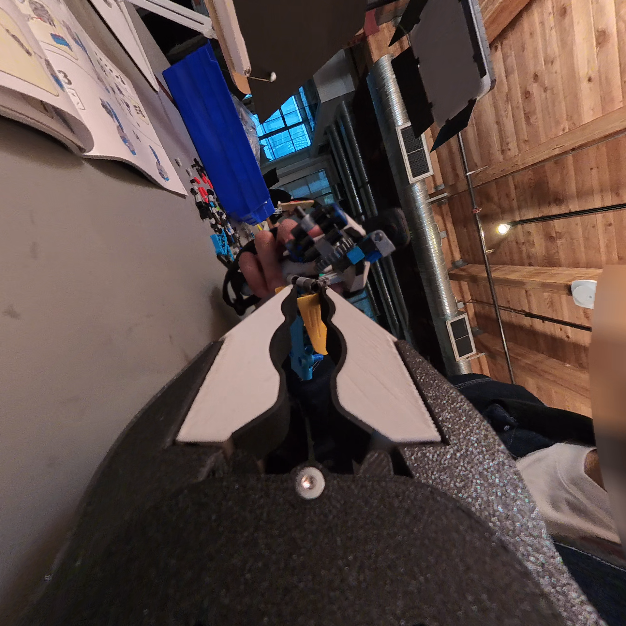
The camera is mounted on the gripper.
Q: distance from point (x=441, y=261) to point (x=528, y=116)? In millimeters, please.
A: Measured point to point, point (x=441, y=261) and point (x=528, y=116) are 1730 mm apart.
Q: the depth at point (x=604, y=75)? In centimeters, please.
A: Seen from the camera, point (x=604, y=75) lies at a depth of 197.5 cm.
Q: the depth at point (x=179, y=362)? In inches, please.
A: The camera is separated from point (x=179, y=362) by 7.0 in.
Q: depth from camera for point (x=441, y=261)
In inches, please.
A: In this image, the depth of point (x=441, y=261) is roughly 150.2 in.
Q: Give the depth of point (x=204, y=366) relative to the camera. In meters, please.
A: Point (x=204, y=366) is at a depth of 0.083 m.
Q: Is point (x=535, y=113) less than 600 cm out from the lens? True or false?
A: true
